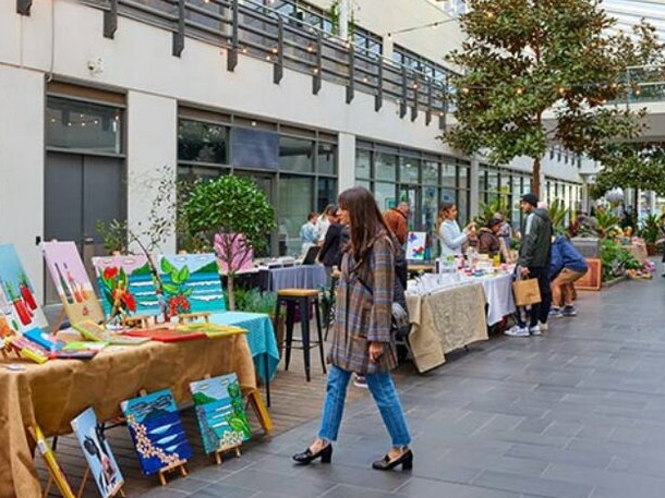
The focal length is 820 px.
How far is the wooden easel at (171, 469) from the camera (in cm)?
452.5
